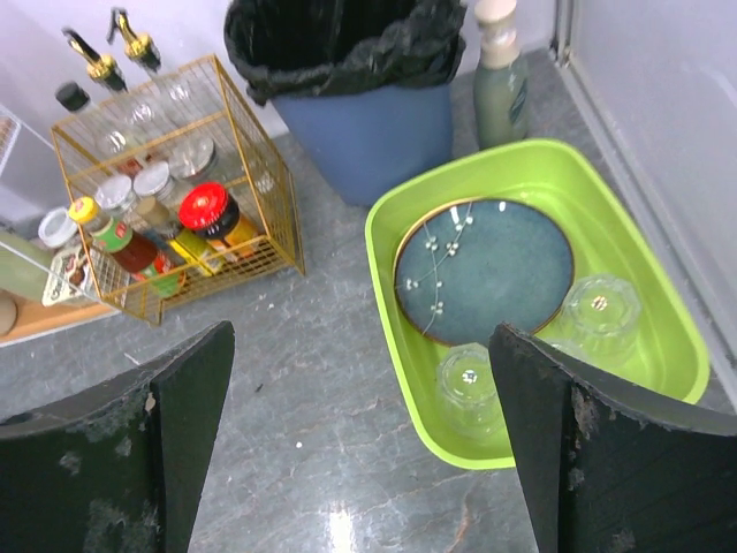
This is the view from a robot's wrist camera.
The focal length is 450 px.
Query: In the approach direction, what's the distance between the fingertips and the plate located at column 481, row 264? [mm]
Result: about 286 millimeters
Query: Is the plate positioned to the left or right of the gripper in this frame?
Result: right
